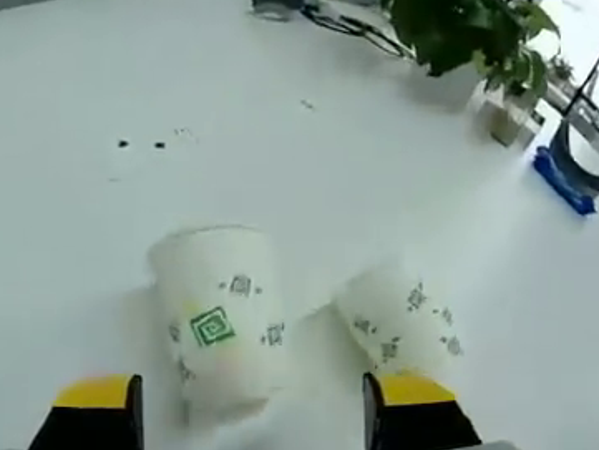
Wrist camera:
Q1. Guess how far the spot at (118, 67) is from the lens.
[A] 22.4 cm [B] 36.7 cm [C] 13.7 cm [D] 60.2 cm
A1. B

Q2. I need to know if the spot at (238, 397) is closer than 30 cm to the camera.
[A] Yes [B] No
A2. A

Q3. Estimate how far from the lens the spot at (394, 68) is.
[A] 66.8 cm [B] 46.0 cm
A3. A

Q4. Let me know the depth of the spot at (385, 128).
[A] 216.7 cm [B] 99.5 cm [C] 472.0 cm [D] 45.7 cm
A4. D

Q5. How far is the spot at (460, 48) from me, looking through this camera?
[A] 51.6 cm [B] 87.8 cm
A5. A

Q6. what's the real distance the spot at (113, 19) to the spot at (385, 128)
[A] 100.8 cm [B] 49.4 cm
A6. B

